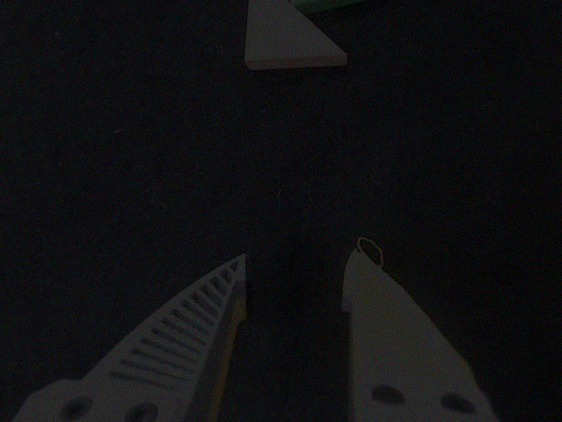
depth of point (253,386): 0.15m
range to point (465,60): 0.13m
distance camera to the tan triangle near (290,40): 0.14m
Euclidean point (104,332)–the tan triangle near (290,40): 0.13m
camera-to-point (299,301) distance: 0.14m
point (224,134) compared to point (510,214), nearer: point (510,214)
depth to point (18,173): 0.18m
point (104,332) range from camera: 0.16m
